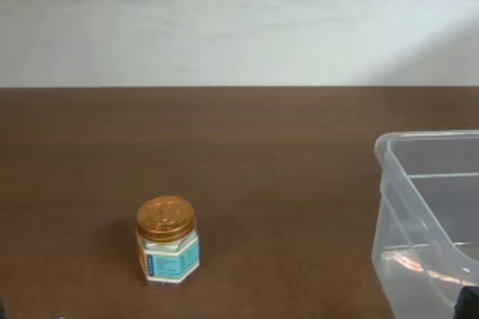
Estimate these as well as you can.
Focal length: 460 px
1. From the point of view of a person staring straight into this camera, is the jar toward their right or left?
right
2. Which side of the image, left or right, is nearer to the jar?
left
